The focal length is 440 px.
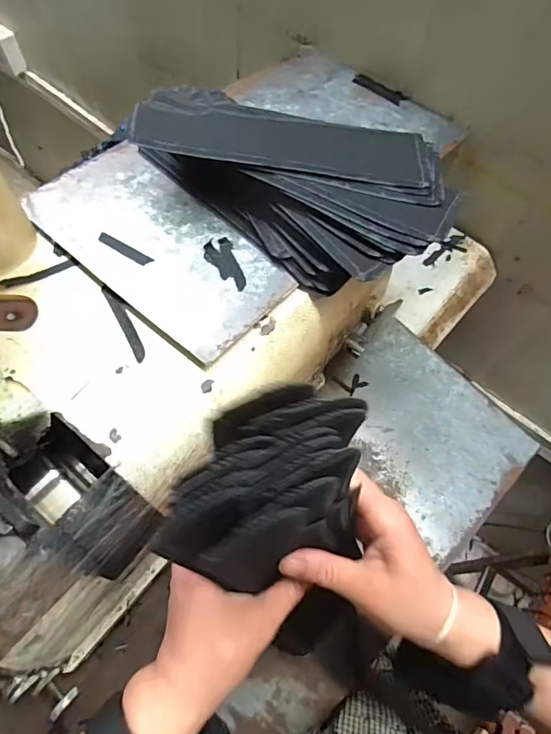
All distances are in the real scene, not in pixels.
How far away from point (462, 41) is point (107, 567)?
1.951 feet

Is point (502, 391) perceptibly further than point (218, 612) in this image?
Yes

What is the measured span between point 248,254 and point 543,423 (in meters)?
0.611

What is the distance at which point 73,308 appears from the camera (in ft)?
1.211

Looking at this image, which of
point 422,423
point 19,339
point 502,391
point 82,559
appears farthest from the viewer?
point 502,391

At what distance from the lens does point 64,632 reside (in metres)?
0.312

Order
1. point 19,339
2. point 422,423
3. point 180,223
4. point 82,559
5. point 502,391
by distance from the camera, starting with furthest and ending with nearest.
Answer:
point 502,391 → point 422,423 → point 180,223 → point 19,339 → point 82,559

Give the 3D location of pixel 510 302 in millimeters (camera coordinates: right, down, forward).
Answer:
(335, -93, 633)

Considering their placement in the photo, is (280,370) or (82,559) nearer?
(82,559)

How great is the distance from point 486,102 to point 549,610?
620 millimetres

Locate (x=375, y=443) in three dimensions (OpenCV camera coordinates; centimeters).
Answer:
(10.7, 8.2, 47.3)

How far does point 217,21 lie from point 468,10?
14.84 inches

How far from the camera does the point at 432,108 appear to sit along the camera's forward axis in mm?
521

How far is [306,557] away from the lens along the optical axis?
27.3 centimetres

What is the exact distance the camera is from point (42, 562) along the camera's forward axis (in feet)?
0.942

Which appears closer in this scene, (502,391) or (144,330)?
(144,330)

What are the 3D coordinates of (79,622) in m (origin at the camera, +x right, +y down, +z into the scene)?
(-0.142, 0.185, 0.322)

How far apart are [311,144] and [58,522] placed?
1.183 ft

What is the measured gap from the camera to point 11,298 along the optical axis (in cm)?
21.9

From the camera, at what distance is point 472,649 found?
0.269 meters

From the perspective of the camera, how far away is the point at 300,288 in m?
0.385

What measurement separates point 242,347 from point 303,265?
90mm

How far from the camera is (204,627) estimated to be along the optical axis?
0.260 metres
